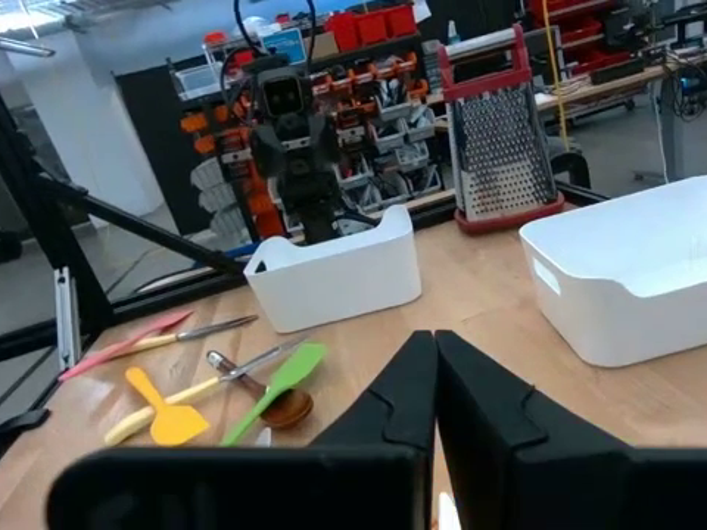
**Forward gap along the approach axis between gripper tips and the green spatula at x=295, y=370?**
28.2 centimetres in the pointing direction.

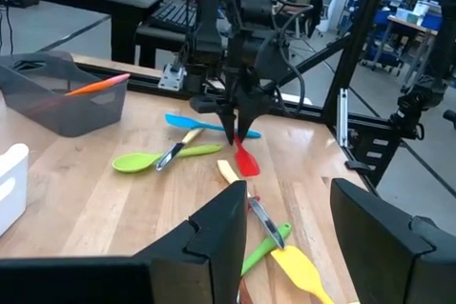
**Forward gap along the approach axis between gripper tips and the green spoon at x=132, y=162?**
33.9 centimetres in the pointing direction.

